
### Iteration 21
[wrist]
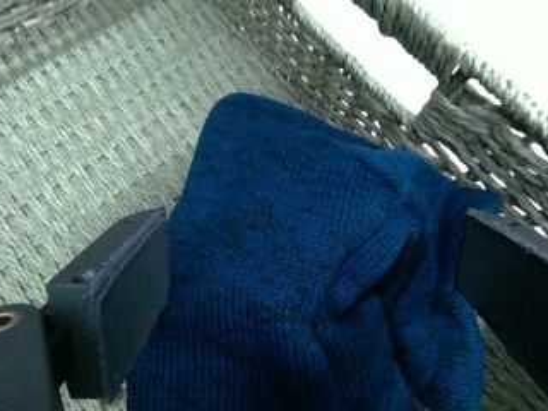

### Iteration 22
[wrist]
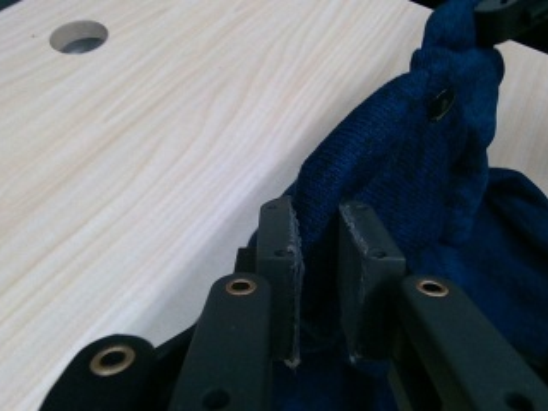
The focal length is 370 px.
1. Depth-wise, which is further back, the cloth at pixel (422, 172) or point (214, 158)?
point (214, 158)
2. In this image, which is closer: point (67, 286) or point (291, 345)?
point (291, 345)
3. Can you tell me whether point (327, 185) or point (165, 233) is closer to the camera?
point (327, 185)
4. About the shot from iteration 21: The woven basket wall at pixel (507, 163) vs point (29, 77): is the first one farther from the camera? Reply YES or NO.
NO
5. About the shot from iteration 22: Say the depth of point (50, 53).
12.6 inches
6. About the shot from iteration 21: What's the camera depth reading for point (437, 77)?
5.1 inches
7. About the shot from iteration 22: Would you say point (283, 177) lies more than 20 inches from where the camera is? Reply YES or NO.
NO
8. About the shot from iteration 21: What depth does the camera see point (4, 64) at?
9.8 inches
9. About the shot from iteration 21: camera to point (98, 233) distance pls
8.4 inches
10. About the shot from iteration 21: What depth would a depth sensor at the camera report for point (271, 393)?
4.0 inches
